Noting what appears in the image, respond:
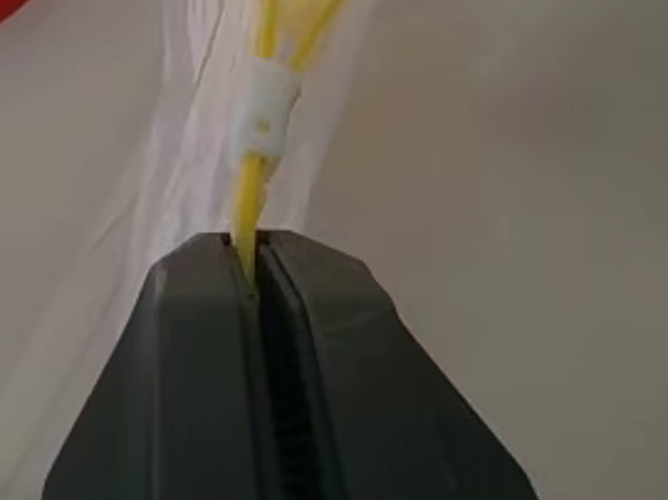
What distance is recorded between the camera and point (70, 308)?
12.05 inches

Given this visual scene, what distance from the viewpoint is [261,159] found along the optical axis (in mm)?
103

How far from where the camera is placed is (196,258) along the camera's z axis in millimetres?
88

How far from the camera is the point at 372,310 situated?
3.16 inches

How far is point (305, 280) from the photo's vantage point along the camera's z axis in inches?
3.29

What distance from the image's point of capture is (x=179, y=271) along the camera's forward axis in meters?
0.085

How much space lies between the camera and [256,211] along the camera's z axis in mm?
99

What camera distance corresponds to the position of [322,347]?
0.075 metres
